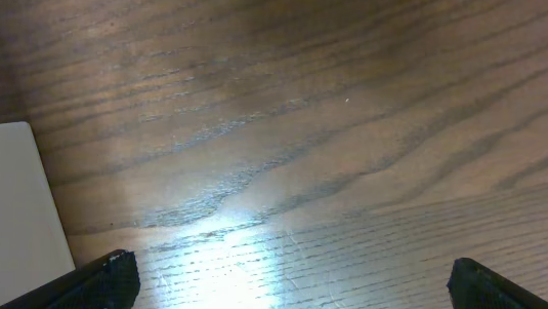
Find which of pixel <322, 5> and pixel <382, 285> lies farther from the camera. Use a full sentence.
Checking pixel <322, 5> against pixel <382, 285>, the farther from the camera turns out to be pixel <382, 285>.

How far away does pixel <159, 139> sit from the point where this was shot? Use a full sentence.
The distance between the lens and pixel <159, 139> is 0.172 metres.

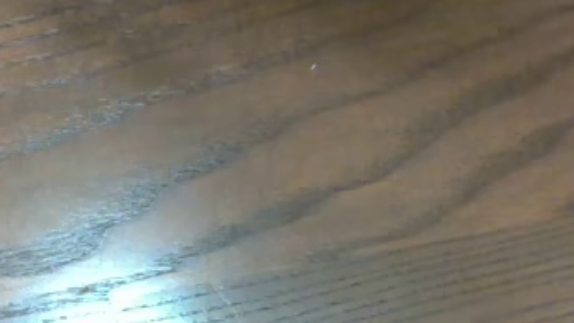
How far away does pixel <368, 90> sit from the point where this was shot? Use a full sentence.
The distance between the lens and pixel <368, 90> is 0.169 metres.

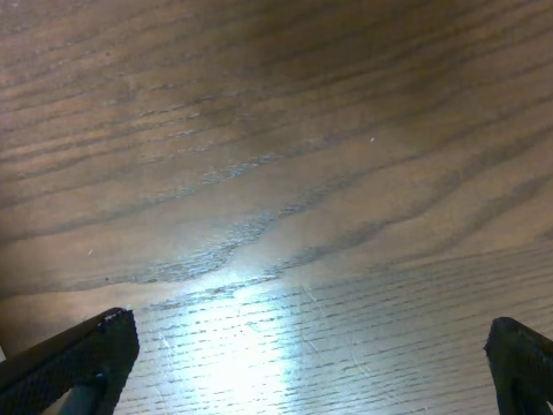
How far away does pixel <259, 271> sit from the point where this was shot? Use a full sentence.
The distance between the lens and pixel <259, 271> is 0.178 metres.

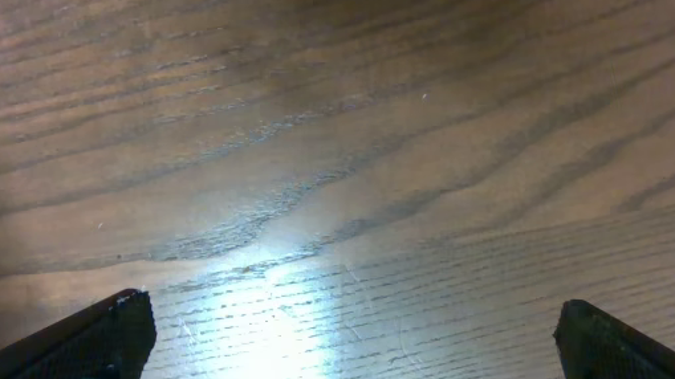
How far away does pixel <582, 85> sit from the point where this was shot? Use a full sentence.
The distance between the lens and pixel <582, 85> is 0.157 metres.

